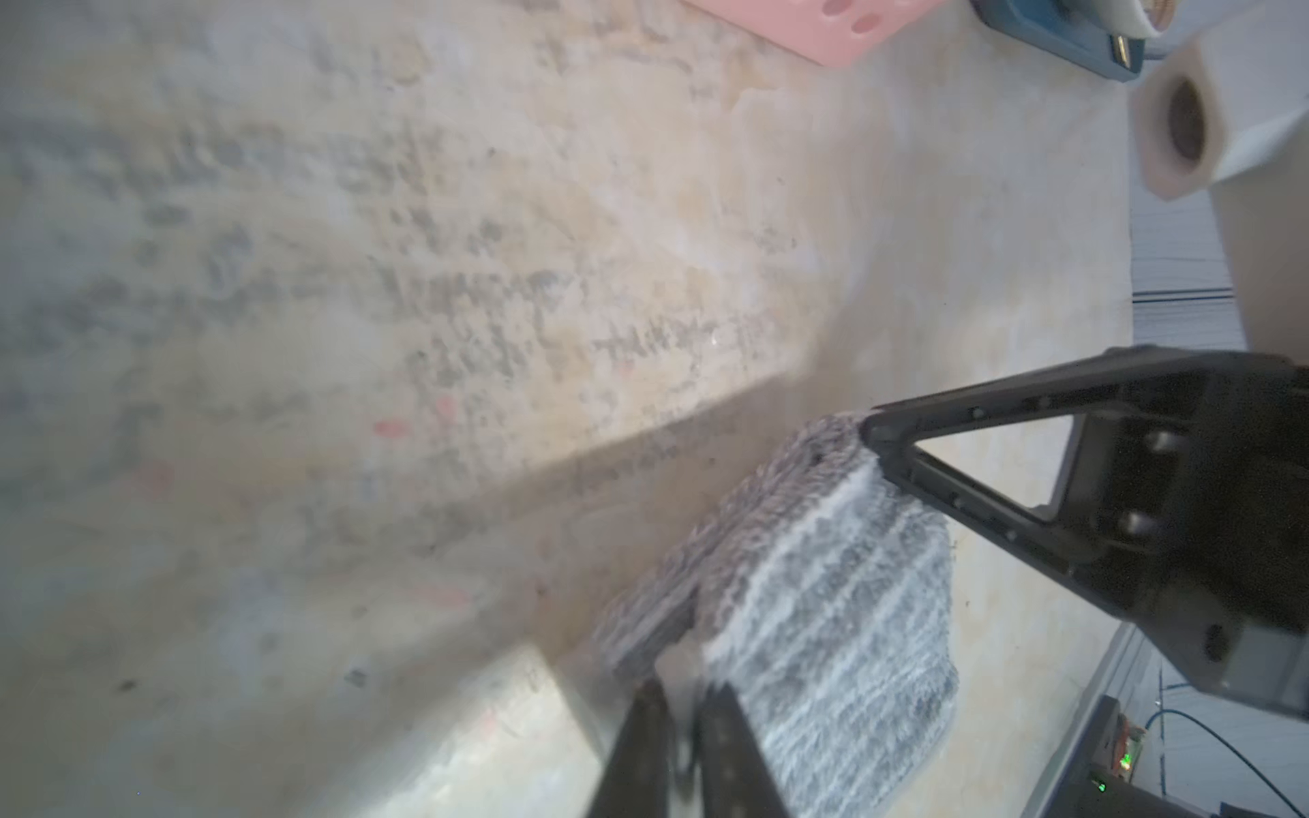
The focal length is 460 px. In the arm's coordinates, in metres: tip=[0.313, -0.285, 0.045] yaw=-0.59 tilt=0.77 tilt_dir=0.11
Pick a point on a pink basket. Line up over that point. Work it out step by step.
Pink basket: pixel (829, 32)
Going straight down, the gripper lands at: (627, 654)
Gap right in the picture ~ 0.065 m
Gap up in the picture ~ 0.160 m
Picture right, in the arm's axes = (cos(yaw), sin(yaw)) = (cos(-0.59), sin(-0.59)) = (0.831, -0.556)
Picture up, in the arm's axes = (-sin(yaw), cos(yaw)) = (0.556, 0.831)
Move = gap right * picture right + gap up * picture up = 0.065 * (0.831, -0.556) + 0.160 * (0.556, 0.831) = (0.143, 0.097) m
Goal = tip + move = (0.313, -0.285) + (0.143, 0.097) = (0.456, -0.188) m
Distance to move = sqrt(0.143**2 + 0.097**2) = 0.173 m
Already lined up (within 0.02 m)? 0.173 >= 0.02, so no
